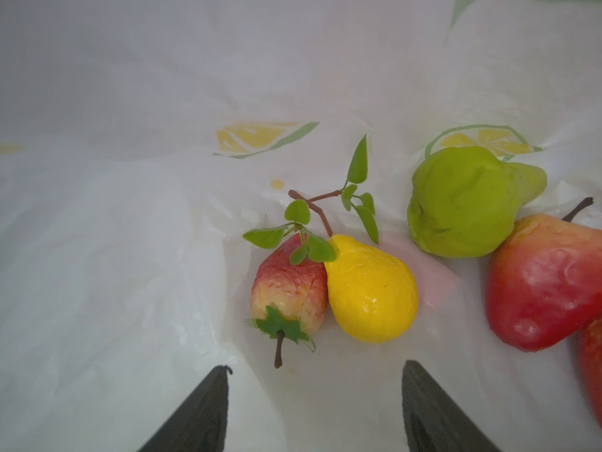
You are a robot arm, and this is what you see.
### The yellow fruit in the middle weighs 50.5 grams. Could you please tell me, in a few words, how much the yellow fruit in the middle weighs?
50.5 grams

### The strawberry at 288,285 to the lemon at 373,289, how far?
2.0 in.

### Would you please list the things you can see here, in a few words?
Strawberry, yellow fruit, green fruit, red fruits, leafy sprig, patterned white cover, gripper tips

### how far pixel 58,275 from the fake fruits at 545,281
15.6 in.

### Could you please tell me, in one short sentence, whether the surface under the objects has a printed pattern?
Yes, the white surface has a printed pattern on it.

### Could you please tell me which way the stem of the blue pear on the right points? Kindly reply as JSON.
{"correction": "There is no blue pear; the pear-like fruit with a stem on the right is red.", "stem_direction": "towards the upper right"}

### Depth estimate for the fake fruits at 545,281, please.
5.8 in.

